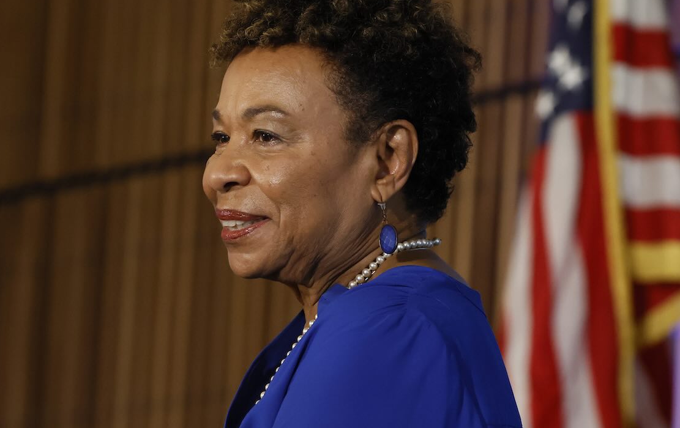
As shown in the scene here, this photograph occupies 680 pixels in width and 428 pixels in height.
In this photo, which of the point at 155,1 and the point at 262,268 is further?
the point at 155,1

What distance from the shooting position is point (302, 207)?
3.49 metres

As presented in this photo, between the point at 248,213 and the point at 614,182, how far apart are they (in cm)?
306

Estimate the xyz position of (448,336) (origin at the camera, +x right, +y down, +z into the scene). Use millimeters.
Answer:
(126, 142, 2887)

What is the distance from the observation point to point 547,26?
7486mm

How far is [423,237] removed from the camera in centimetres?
359

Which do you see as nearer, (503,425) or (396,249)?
(503,425)

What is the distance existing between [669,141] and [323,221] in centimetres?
305

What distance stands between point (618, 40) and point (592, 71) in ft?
0.42

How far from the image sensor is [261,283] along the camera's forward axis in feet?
28.8

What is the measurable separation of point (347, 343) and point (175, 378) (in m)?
6.35

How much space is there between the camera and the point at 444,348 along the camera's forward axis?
2.83 meters

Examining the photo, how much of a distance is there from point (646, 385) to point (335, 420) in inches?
145

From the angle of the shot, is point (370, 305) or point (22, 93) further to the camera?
point (22, 93)

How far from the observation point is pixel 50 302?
32.7ft

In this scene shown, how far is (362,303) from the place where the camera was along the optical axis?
2949mm

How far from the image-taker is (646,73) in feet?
21.6

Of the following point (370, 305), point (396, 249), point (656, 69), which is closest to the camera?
point (370, 305)

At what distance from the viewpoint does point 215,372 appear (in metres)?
8.95

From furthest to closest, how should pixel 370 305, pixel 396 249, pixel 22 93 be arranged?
pixel 22 93, pixel 396 249, pixel 370 305

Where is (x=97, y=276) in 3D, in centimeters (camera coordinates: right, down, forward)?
(-95, 24, 975)

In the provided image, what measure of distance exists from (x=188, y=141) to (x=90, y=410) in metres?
1.10

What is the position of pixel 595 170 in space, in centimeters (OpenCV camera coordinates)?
(68, -12, 660)
